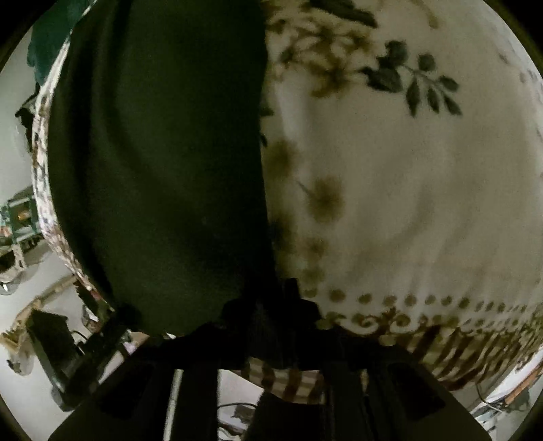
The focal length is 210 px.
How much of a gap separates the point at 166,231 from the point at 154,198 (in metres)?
0.02

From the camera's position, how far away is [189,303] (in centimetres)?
14.3

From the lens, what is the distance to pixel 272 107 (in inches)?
3.53

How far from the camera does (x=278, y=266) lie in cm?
11.7

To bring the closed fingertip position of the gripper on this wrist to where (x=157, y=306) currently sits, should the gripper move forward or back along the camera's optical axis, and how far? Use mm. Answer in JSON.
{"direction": "forward", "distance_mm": 29}

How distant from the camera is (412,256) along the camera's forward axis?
0.09 m

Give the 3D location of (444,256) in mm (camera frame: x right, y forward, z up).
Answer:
(97, 86, -15)

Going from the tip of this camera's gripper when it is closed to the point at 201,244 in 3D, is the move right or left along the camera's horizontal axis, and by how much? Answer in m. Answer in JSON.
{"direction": "left", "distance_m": 0.043}

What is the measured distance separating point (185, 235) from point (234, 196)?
42 mm

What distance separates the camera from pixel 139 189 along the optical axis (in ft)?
0.39

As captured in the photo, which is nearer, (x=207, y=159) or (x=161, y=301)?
(x=207, y=159)

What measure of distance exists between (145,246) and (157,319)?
0.08 m

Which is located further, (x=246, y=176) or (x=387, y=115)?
(x=246, y=176)

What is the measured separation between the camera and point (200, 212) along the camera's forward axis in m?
0.11

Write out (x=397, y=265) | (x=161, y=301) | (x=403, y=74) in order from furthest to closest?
1. (x=161, y=301)
2. (x=397, y=265)
3. (x=403, y=74)

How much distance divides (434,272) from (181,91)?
0.576 ft

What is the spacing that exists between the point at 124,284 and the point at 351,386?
0.20m

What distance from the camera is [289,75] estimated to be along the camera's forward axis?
8.3 cm

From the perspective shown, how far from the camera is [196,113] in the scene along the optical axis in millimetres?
93

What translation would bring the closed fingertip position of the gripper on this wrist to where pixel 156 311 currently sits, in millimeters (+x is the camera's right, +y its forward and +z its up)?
(-107, 33, -39)

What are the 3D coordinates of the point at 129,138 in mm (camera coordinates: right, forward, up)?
(-92, 104, 60)

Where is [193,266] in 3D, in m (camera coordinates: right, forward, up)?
(-0.050, 0.128, -0.024)

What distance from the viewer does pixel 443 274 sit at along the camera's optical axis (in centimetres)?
8.8

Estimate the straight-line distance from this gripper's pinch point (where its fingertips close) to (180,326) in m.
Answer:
0.10

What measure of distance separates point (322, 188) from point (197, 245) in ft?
0.26

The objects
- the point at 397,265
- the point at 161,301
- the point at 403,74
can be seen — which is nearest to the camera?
the point at 403,74

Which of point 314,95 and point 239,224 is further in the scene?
point 239,224
